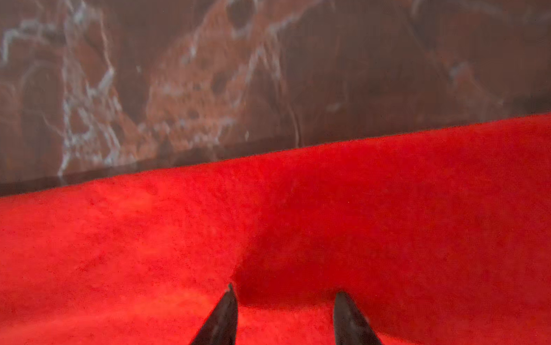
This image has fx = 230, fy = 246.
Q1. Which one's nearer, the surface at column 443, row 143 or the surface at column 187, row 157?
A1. The surface at column 443, row 143

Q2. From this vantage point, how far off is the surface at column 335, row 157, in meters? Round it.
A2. About 0.09 m

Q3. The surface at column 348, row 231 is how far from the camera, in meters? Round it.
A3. About 0.09 m

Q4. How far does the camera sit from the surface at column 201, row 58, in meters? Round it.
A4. About 0.09 m

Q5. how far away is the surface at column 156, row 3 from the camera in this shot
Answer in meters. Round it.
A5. About 0.10 m

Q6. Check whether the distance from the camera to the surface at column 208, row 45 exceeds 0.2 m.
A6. No

